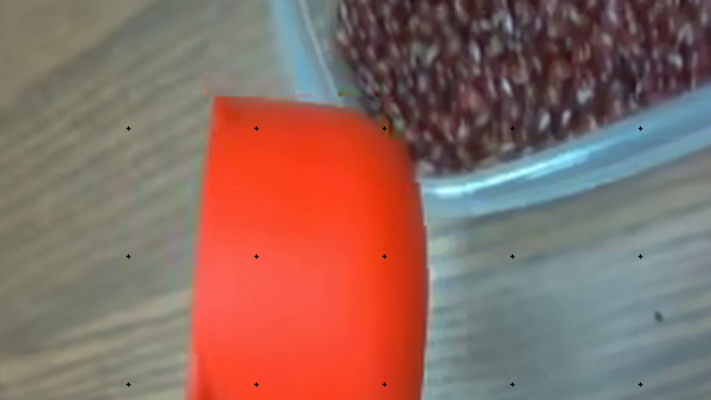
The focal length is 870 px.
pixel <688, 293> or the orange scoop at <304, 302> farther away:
pixel <688, 293>
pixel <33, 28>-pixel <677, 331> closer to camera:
pixel <677, 331>
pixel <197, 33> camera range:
35 centimetres
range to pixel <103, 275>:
34 centimetres
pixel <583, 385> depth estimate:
30 centimetres
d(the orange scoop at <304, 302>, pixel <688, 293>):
23 centimetres
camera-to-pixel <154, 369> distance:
33 centimetres
